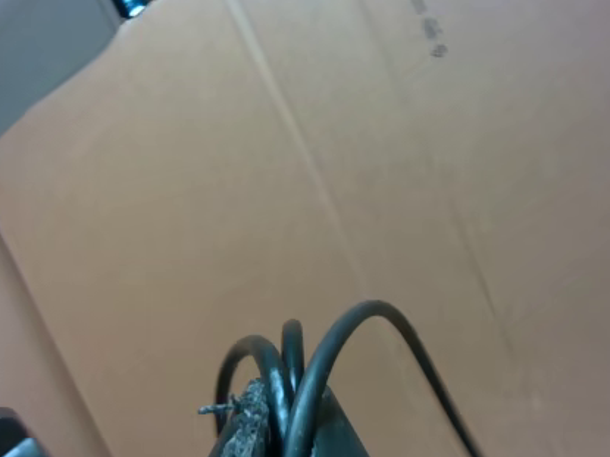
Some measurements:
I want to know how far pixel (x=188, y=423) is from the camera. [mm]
828 millimeters
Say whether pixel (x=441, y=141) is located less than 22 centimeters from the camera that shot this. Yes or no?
No
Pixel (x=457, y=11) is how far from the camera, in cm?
47.0 centimeters
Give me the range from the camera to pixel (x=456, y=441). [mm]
605 millimeters
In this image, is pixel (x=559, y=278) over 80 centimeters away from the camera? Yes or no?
No
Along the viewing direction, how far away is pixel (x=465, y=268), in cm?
53.8 centimeters
